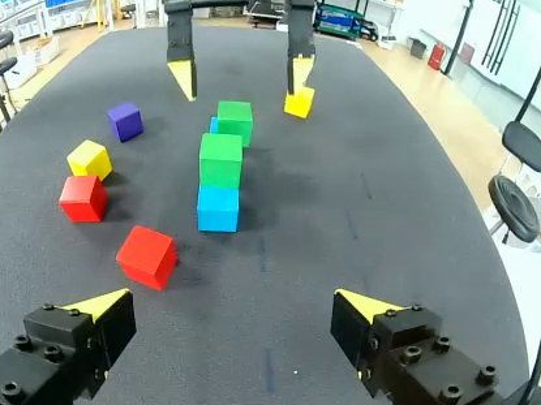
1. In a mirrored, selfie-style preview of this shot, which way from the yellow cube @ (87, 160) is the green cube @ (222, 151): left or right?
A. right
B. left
B
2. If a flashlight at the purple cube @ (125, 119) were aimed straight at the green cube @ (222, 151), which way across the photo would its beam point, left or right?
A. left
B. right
B
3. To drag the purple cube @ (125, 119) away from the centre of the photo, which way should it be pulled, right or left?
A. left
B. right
A
